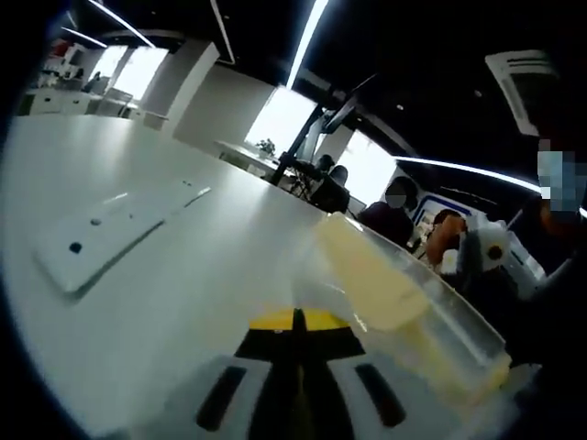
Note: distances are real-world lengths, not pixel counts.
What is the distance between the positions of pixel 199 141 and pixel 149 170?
471.2 cm

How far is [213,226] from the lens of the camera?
21.0 centimetres

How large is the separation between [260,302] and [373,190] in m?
5.711

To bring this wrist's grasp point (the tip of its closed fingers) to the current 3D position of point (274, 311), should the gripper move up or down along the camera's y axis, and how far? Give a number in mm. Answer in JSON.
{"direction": "down", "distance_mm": 22}

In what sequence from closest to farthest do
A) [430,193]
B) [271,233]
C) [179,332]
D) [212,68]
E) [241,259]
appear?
[179,332], [241,259], [271,233], [212,68], [430,193]

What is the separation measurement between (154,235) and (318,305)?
0.545 ft

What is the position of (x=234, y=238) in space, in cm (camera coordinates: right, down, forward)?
(-7.2, 2.3, 21.4)

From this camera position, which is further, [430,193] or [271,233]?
[430,193]

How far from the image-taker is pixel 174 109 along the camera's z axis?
293.8cm

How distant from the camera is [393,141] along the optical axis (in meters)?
4.412

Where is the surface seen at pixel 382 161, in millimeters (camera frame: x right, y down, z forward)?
(2500, -1687, 5134)

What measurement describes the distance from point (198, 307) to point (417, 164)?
5956mm

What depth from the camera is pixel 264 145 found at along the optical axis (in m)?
3.351

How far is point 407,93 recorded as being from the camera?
93.19 inches

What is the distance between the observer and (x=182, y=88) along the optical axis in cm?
272.5

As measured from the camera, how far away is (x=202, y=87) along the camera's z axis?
3608 mm

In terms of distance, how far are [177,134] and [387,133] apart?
5.172 metres

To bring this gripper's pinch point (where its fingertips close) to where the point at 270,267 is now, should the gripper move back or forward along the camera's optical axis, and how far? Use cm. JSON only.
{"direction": "forward", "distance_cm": 7.6}

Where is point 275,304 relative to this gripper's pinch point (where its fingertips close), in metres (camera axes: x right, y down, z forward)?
(-0.015, 0.020, 0.023)

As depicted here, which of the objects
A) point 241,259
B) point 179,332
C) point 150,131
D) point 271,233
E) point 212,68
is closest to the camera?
point 179,332

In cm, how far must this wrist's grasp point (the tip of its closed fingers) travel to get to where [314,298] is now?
7.1

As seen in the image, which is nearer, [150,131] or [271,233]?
[271,233]

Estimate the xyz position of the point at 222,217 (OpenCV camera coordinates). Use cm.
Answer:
(-10.0, -0.2, 24.6)

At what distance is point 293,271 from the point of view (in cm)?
21.6

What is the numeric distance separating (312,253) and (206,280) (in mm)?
195

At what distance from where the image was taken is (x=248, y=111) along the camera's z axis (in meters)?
4.089

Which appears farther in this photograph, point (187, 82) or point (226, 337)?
point (187, 82)
